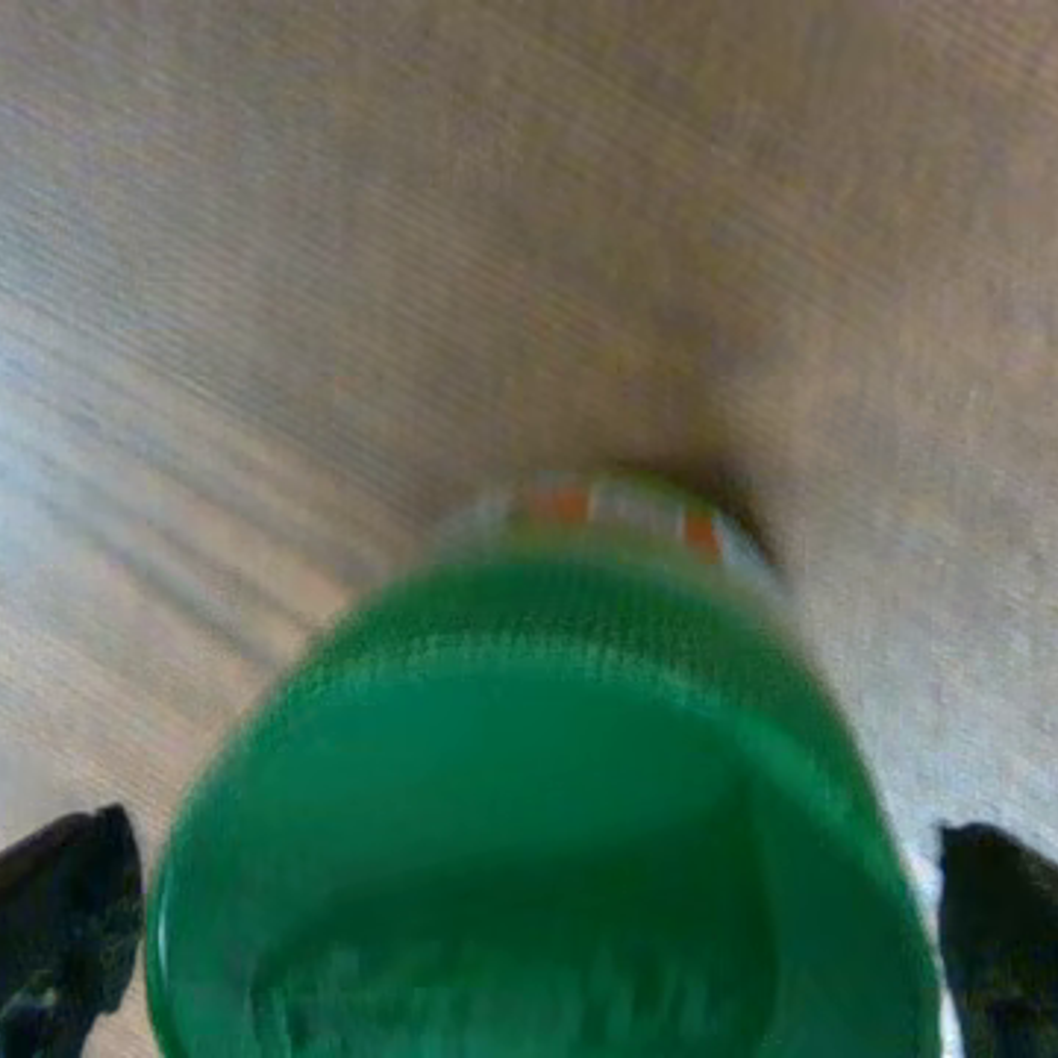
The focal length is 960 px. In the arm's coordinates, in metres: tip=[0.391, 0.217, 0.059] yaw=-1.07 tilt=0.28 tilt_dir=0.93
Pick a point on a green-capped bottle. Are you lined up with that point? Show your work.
Green-capped bottle: at (553, 733)
Where the gripper would land: (512, 875)
Gap right in the image ~ 0.006 m
Gap up in the image ~ 0.023 m
Image right, in the arm's axes = (cos(yaw), sin(yaw)) = (cos(-1.07), sin(-1.07)) = (0.480, -0.877)
Image up, in the arm's axes = (-sin(yaw), cos(yaw)) = (0.877, 0.480)
Move = gap right * image right + gap up * image up = 0.006 * (0.480, -0.877) + 0.023 * (0.877, 0.480) = (0.023, 0.006) m
Goal = tip + move = (0.391, 0.217) + (0.023, 0.006) = (0.414, 0.223) m
Length of the move = sqrt(0.023**2 + 0.006**2) = 0.024 m
Lined up (within 0.02 m)? 0.024 >= 0.02, so no
